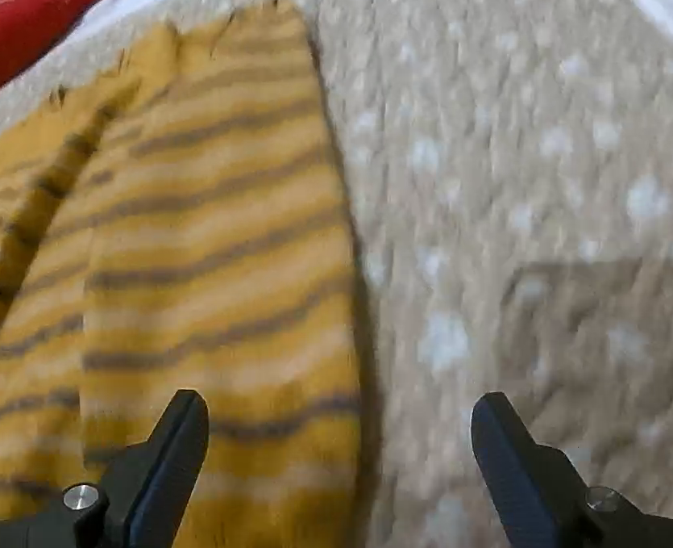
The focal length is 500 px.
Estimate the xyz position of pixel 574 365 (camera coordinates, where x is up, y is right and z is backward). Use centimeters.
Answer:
(-3.0, 7.8, -14.8)

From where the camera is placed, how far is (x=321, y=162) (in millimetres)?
230

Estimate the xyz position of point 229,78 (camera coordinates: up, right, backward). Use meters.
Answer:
(0.121, -0.066, -0.286)

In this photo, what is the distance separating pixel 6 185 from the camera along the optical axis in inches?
12.23

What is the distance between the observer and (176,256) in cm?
21.4

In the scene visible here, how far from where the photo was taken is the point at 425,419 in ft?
0.506

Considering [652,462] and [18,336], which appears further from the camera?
[18,336]

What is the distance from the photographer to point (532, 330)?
0.524 feet

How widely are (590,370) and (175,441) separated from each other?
126mm

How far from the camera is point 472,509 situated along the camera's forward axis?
133 millimetres

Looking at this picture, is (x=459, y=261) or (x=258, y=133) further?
(x=258, y=133)

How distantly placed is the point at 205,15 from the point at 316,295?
1.255ft

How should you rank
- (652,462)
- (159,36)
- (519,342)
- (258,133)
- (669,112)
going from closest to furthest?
(652,462) < (519,342) < (669,112) < (258,133) < (159,36)

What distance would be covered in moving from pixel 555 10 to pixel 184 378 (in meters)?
0.308

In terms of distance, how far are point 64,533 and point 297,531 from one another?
0.085 metres

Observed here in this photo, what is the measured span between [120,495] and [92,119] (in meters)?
0.320

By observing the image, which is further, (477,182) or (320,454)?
(477,182)

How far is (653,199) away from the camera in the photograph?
0.561 feet

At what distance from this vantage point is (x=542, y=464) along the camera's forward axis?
0.086 m

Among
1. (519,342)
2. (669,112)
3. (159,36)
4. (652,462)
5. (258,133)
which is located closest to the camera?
(652,462)

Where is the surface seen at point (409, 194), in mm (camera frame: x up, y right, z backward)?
(35, 32, -213)

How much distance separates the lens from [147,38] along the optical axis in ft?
1.299

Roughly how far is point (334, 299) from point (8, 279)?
0.212 metres
